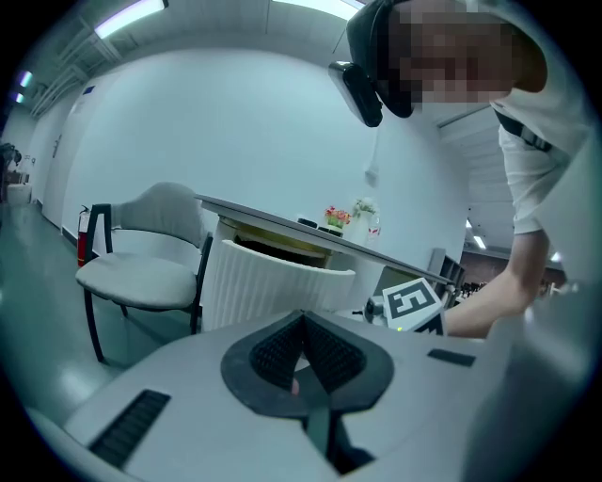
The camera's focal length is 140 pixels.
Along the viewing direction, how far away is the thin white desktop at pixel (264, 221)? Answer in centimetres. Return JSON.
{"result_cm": 21.9}
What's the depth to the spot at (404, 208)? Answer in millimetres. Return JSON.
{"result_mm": 1031}
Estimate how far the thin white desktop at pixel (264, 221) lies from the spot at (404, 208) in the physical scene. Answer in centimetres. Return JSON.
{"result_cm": 127.0}
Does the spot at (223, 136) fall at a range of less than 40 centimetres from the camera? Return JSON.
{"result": false}
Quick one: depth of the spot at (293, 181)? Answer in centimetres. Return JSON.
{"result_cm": 82.5}
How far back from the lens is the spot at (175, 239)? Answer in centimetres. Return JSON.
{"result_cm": 67.6}
